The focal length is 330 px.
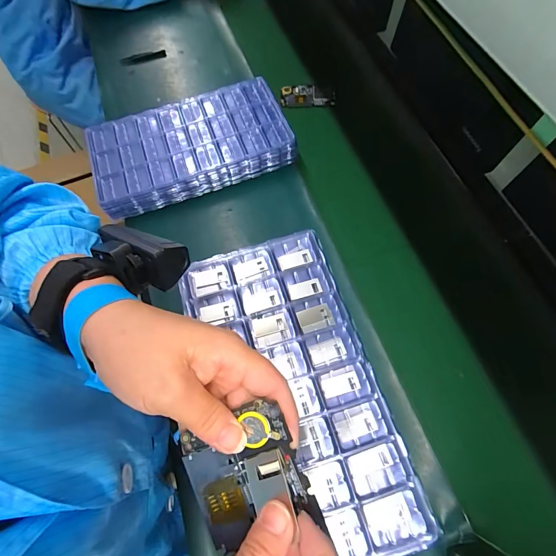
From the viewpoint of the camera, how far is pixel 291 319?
17.35 inches

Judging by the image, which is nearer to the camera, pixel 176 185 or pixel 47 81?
pixel 176 185

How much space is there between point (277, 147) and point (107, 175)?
1.116 ft

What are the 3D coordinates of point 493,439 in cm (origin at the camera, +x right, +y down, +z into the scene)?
(36.4, 27.4, 55.8)

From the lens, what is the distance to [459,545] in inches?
16.16

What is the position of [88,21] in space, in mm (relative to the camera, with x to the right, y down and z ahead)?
(-547, -741, 953)

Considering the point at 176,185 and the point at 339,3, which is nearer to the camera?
the point at 176,185

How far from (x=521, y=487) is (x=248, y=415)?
22.18 inches

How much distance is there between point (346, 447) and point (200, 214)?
490 millimetres

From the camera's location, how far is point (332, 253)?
22.53 inches

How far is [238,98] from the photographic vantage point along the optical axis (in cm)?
71.9

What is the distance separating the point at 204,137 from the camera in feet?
2.243

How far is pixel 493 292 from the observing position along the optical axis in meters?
0.608

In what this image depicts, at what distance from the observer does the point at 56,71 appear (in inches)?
39.23

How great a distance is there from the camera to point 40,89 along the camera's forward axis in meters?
1.048

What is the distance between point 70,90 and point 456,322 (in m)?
1.307

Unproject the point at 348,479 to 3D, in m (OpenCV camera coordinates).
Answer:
(0.078, 0.223, 0.365)

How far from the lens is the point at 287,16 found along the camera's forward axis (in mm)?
912

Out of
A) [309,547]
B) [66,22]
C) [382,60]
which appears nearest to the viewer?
[309,547]

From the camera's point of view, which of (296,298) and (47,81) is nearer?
(296,298)

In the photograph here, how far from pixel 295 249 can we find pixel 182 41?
0.744 meters

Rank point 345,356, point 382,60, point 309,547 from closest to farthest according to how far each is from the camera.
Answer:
point 309,547 < point 345,356 < point 382,60

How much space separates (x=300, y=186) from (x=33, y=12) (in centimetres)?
95.1
